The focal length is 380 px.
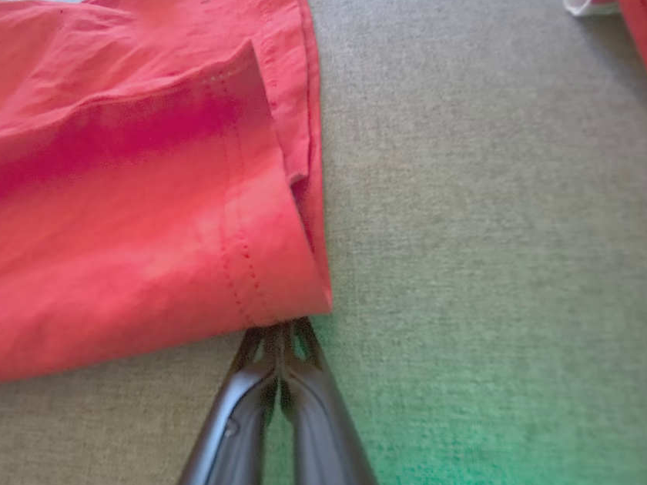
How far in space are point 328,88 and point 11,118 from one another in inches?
4.98

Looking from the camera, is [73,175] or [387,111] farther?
[387,111]

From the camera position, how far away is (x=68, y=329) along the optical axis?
0.085 meters

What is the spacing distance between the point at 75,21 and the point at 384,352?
0.640 ft

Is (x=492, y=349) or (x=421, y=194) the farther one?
(x=421, y=194)

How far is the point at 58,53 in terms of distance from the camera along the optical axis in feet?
0.512

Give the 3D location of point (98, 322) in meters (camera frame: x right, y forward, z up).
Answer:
(-0.054, 0.084, -0.019)

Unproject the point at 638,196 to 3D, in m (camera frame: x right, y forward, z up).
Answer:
(0.083, 0.110, 0.012)

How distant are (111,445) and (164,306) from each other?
42 mm

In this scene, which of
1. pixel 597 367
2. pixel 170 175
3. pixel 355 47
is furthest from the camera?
pixel 355 47

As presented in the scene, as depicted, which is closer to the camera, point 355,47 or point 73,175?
point 73,175

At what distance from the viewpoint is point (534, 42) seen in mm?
144

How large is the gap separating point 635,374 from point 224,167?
11.2 centimetres

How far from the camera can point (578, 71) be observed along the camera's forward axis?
0.135 metres

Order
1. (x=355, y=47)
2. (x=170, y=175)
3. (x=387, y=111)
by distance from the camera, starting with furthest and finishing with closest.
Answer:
(x=355, y=47)
(x=387, y=111)
(x=170, y=175)

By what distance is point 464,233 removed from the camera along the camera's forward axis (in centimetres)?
10.8

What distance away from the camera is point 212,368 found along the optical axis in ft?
0.312

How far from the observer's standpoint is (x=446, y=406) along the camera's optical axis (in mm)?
88

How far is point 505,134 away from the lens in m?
0.124

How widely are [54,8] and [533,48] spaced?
0.206 meters

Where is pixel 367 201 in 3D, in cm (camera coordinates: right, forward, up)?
(1.3, 11.5, 1.2)

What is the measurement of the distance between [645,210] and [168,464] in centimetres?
13.8

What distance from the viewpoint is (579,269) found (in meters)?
0.101
